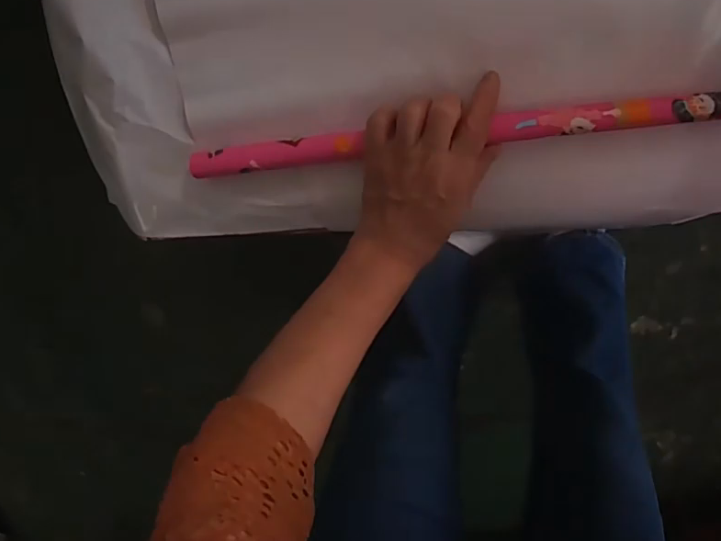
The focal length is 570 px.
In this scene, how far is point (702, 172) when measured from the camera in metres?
0.386

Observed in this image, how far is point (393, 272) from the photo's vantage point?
404mm

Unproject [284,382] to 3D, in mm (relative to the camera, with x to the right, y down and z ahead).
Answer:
(-51, 74, 363)

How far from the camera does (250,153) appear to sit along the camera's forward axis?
0.434 m

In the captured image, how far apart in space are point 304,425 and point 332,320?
0.245 feet

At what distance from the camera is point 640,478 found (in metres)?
0.524

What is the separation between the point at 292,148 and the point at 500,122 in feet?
0.527

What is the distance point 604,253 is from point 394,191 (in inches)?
21.43

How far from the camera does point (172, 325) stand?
62.89 inches

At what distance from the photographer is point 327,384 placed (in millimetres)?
374

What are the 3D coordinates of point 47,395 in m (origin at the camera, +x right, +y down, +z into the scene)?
(-1.014, 0.428, 1.575)

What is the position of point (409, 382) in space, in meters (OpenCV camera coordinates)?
(0.052, 0.127, 0.636)

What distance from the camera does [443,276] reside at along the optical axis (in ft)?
2.642

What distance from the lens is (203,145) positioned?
454 mm

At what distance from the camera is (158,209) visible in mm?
505
